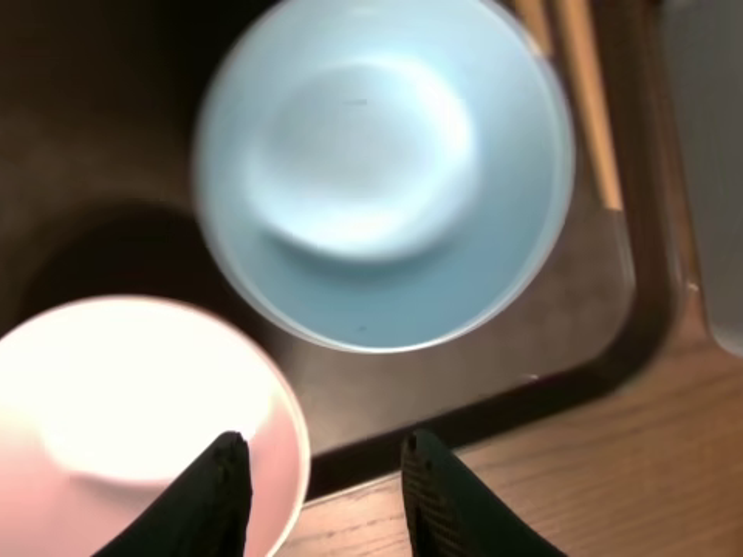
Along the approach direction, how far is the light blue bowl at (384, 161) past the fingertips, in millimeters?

134 mm

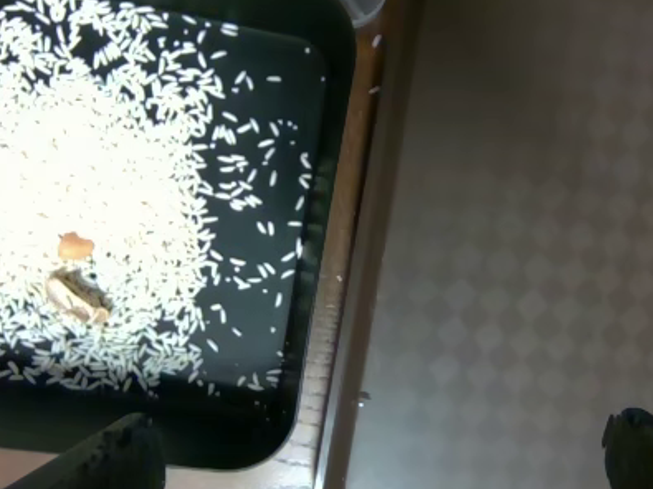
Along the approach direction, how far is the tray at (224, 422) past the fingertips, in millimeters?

108 mm

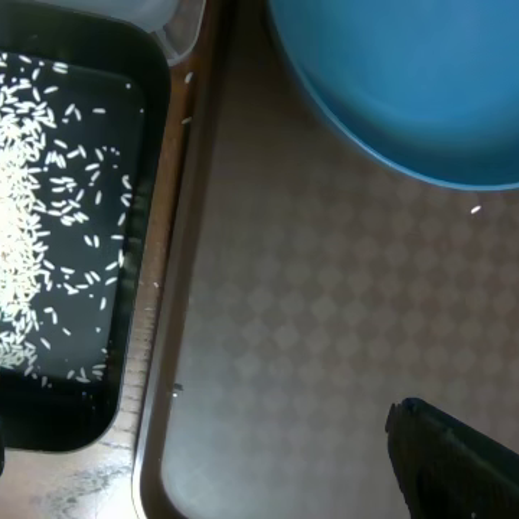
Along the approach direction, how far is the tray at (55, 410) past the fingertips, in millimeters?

108 mm

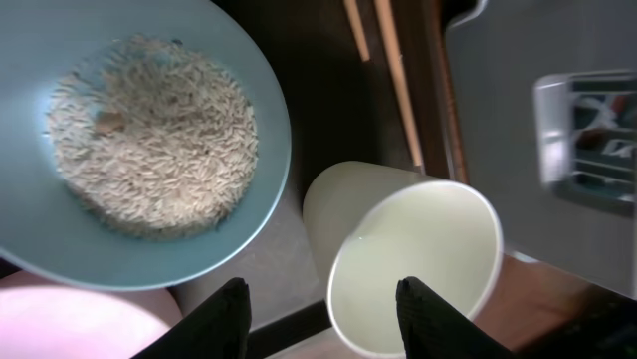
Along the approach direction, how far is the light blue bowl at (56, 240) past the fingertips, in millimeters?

36 mm

